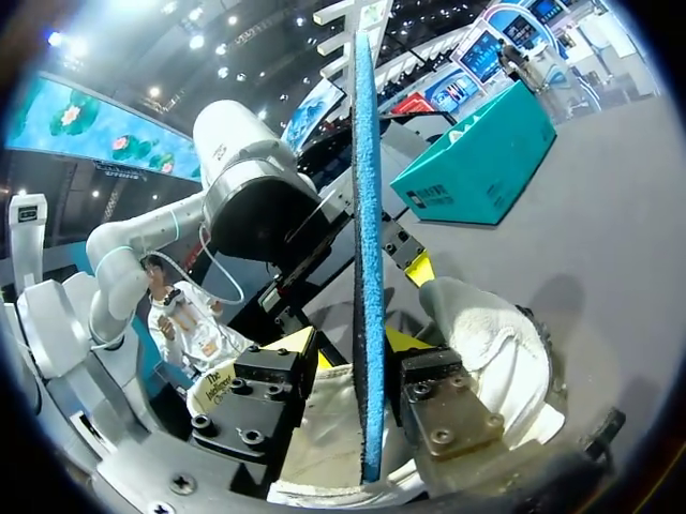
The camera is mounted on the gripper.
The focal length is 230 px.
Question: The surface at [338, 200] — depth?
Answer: ~16.5 cm

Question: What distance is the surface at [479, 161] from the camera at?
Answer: ~28.0 cm

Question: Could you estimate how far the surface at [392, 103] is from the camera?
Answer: ~628.6 cm

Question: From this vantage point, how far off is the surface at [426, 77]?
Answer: ~590.3 cm

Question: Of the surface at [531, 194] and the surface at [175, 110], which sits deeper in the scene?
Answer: the surface at [175, 110]

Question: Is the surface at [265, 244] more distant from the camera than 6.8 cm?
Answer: yes

